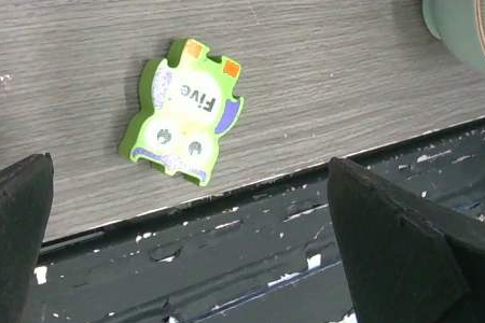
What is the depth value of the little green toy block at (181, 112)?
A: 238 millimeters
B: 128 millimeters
A
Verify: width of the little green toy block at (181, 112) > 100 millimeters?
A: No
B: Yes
A
